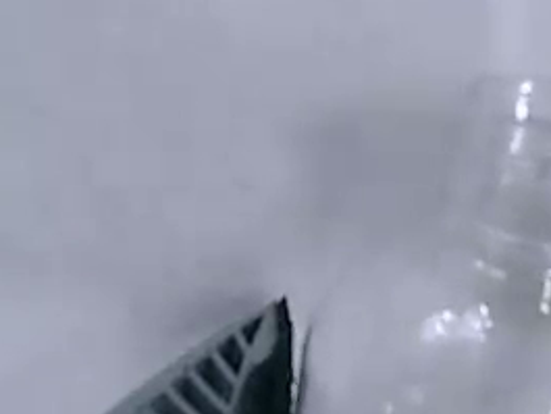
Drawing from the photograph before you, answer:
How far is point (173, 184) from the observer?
118 millimetres

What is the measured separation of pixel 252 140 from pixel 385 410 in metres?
0.037

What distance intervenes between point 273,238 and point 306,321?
0.039 ft

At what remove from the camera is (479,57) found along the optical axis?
107 mm

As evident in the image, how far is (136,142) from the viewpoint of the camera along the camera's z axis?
0.380 feet

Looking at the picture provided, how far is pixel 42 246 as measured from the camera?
0.404ft

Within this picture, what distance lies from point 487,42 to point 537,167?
1.7 cm

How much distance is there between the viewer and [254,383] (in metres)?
0.111

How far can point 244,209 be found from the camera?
11.8 cm

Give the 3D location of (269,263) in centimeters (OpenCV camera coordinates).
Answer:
(-0.1, 0.7, 12.1)

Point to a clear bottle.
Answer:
(497, 394)

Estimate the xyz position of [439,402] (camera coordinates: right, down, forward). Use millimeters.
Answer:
(20, 24, 115)

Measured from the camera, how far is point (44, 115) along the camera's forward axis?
0.116 metres

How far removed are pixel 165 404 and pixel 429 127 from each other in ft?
0.145

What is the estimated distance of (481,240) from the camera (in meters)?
0.116
